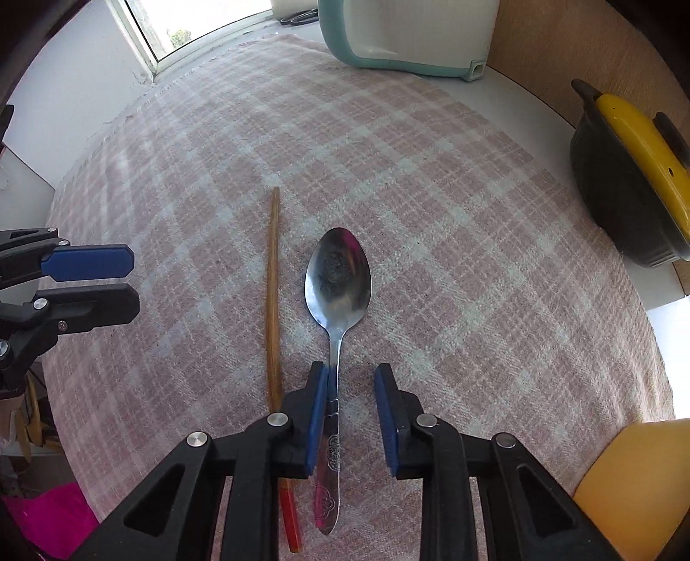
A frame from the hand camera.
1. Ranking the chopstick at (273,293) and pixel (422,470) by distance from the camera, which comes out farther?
That's the chopstick at (273,293).
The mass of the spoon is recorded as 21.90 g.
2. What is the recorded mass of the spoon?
21.90 g
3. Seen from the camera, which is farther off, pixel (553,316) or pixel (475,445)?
Pixel (553,316) lies farther out.
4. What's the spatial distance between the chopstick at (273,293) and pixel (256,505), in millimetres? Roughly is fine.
Looks like 111 mm.
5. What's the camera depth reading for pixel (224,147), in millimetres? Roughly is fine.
About 181 mm from the camera.
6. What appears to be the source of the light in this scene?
Daylight from a window
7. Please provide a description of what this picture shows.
A metal spoon and a wooden chopstick with a red end lie side by side on a checked cloth, with black gripper jaws at the lower edge and a dark pot with a yellow part at the right.
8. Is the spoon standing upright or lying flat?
Lying flat
